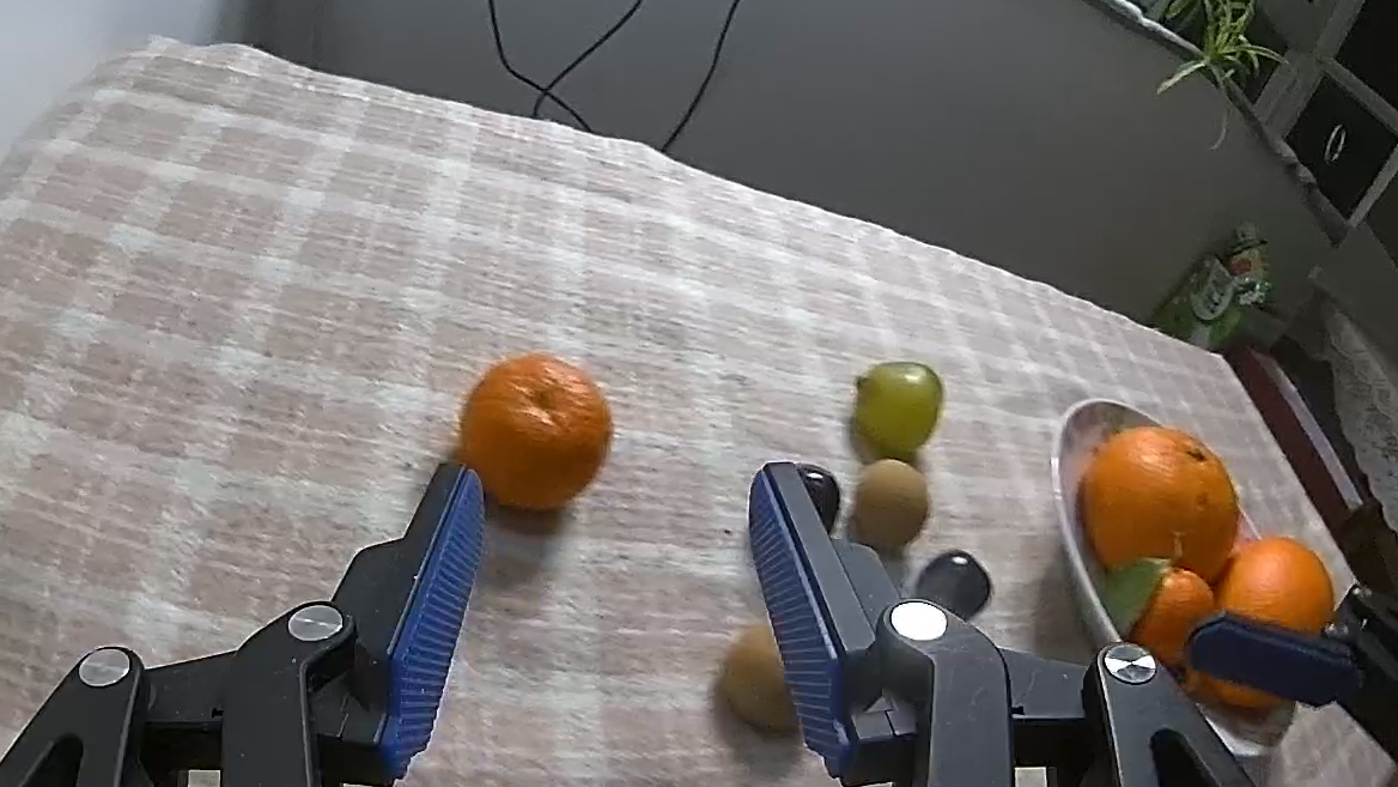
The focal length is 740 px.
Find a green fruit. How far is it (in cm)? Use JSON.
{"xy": [897, 399], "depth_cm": 24.3}
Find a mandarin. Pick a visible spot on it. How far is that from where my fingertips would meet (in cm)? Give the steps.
Where the fingertips would meet: pixel (617, 485), depth ≈ 13.1 cm
Mandarin: pixel (538, 433), depth ≈ 17.1 cm
Forward = object depth − fingertip depth = 17.1 − 13.1 = 4.0 cm
Right of the fingertips ≈ -1.9 cm
Down from the fingertips ≈ -0.2 cm
Total distance = √(forward² + right² + down²) = √(4.0² + (-1.9)² + (-0.2)²) = 4.4 cm
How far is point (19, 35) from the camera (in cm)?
19.6
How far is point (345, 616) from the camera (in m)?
0.078
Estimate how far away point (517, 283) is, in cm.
24.9
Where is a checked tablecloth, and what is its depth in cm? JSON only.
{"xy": [174, 264], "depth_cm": 19.7}
